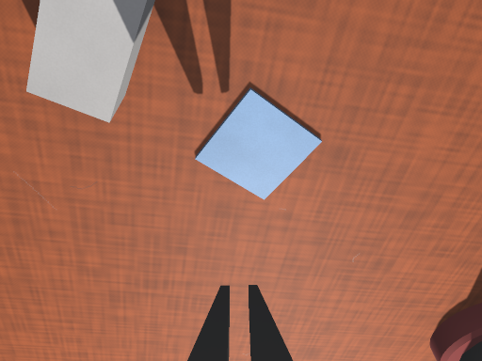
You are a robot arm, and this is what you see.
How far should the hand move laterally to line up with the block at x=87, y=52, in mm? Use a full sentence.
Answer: I need to move sideways to line up with the block at x=87, y=52, and the move is 53 mm to the left.
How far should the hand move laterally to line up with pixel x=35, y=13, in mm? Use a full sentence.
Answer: I need to move sideways to line up with pixel x=35, y=13, and the move is 81 mm to the left.
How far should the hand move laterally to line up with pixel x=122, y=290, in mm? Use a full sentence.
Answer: I need to move sideways to line up with pixel x=122, y=290, and the move is 79 mm to the left.
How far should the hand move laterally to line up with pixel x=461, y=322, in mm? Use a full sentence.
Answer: I need to move sideways to line up with pixel x=461, y=322, and the move is 168 mm to the right.
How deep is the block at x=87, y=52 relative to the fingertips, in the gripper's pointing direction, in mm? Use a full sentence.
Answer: The forward offset of the block at x=87, y=52 from the gripper's fingertips along the gripper's pointing direction is 15 mm.
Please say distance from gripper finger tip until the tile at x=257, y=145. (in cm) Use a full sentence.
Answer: From the fingertips, the distance to the tile at x=257, y=145 comes to 7.1 cm.
